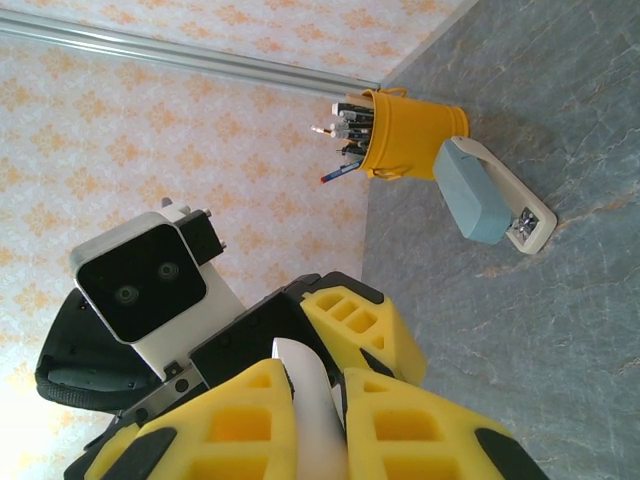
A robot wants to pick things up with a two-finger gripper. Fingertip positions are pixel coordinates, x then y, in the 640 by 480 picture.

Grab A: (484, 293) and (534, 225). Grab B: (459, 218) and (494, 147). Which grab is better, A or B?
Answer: B

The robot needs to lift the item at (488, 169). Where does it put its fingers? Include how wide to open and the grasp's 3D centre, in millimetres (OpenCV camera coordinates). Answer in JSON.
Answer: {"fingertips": [[471, 241], [513, 169]], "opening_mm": 77, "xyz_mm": [145, -25, 338]}

